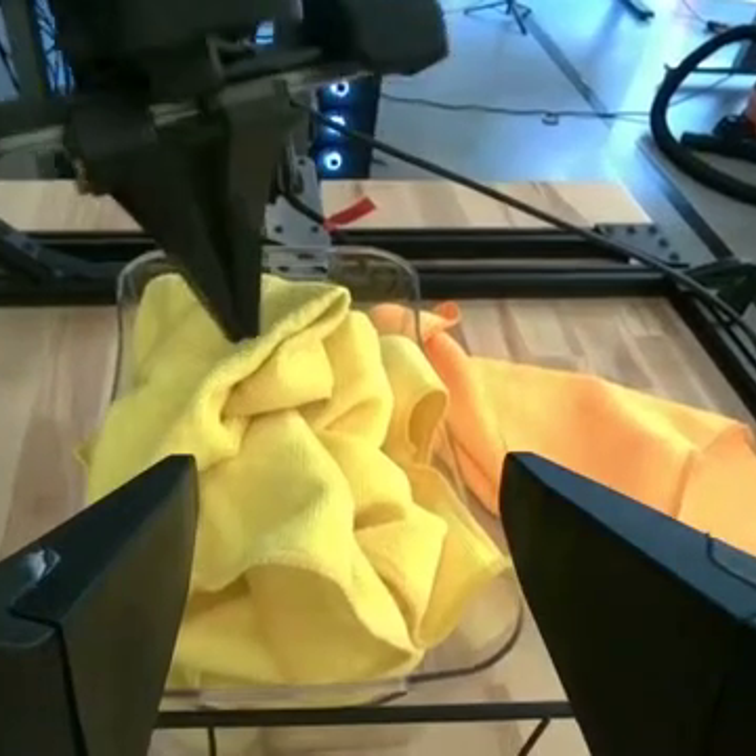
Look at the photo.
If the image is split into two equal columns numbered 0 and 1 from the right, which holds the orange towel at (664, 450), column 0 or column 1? column 0
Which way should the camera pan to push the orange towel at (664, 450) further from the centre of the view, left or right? left
